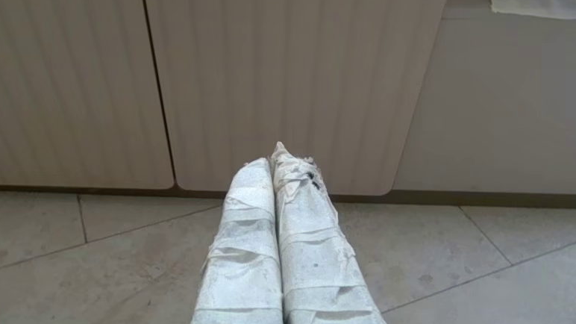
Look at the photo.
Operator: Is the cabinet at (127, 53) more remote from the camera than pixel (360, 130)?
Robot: No
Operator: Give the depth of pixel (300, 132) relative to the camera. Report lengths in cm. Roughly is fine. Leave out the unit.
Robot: 83
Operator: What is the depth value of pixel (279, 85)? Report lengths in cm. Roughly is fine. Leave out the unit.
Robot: 76
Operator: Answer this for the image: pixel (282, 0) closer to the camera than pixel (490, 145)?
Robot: Yes
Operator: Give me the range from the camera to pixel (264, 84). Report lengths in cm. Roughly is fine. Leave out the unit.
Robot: 76
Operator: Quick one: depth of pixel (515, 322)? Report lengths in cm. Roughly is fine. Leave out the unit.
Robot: 80
